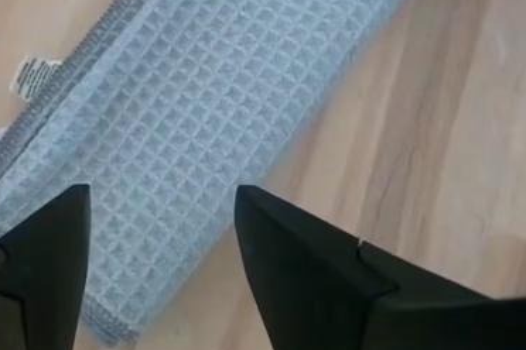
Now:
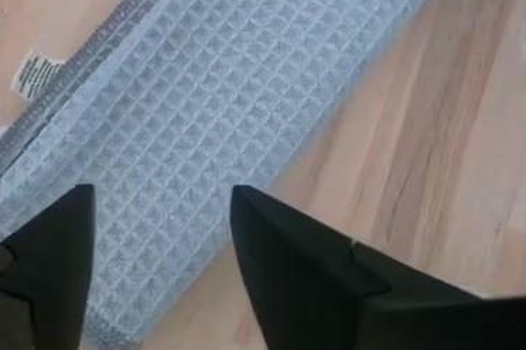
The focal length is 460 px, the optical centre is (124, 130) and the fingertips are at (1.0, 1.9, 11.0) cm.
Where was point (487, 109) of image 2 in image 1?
[466, 108]
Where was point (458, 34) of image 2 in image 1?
[436, 30]
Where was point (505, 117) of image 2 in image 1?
[485, 116]
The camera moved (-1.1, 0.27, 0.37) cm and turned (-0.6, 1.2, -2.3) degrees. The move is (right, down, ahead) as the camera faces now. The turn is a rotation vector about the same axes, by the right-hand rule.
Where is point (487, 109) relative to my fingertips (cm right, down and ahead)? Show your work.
Match in image 1: (466, 108)
Lens distortion: small
Without the rotation = (466, 108) rotated by (0.6, -1.2, 2.3) degrees = (452, 117)
Shift in x = 452 - 487 = -35 px
Pixels from centre = 452 - 124 = 328 px
Depth = (focal length · move right - pixels from centre · move ahead) / shift = (460 · (-1.1) - 328 · 0.37) / (-35) = (-506 - 121.36) / (-35) = -627.36 / (-35) = 17.9 cm
Right of the camera ≈ 14.4 cm
Down from the camera ≈ -0.8 cm
From the fingertips = (right, down, depth) - fingertips = (14.4, -0.8, 17.9) - (1.0, 1.9, 11.0) = (13.4, -2.7, 6.9) cm
Would closing now pinch that exact spot? no
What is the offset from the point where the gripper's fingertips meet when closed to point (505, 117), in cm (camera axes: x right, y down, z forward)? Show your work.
Match in image 1: (485, 116)
Lens distortion: small
Without the rotation = (485, 116) rotated by (0.6, -1.2, 2.3) degrees = (470, 126)
Shift in x = 470 - 505 = -35 px
Pixels from centre = 470 - 124 = 346 px
Depth = (focal length · move right - pixels from centre · move ahead) / shift = (460 · (-1.1) - 346 · 0.37) / (-35) = (-506 - 128.02) / (-35) = -634.02 / (-35) = 18.1 cm
Right of the camera ≈ 15.3 cm
Down from the camera ≈ -0.5 cm
From the fingertips = (right, down, depth) - fingertips = (15.3, -0.5, 18.1) - (1.0, 1.9, 11.0) = (14.3, -2.4, 7.1) cm
Would closing now pinch that exact spot? no
